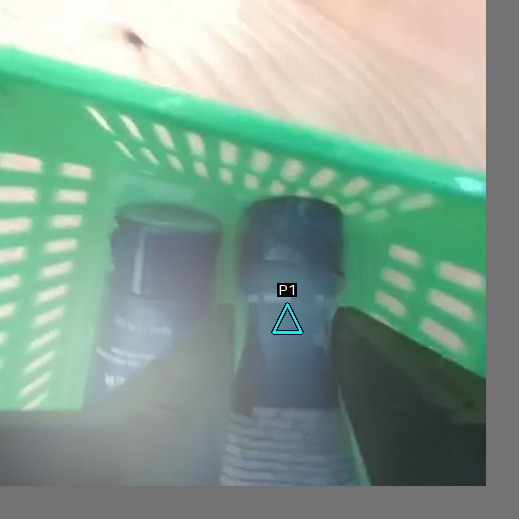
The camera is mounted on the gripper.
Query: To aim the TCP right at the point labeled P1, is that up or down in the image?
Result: Up.
